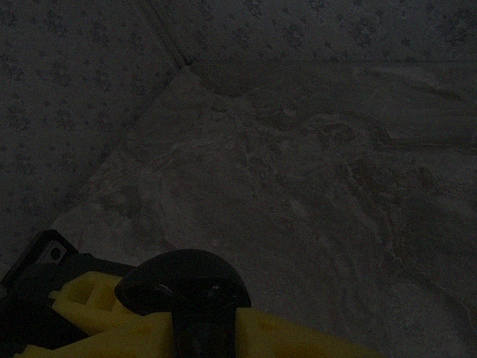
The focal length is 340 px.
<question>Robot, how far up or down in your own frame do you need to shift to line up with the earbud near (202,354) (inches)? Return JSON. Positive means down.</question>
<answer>{"down_in": 0.3}</answer>
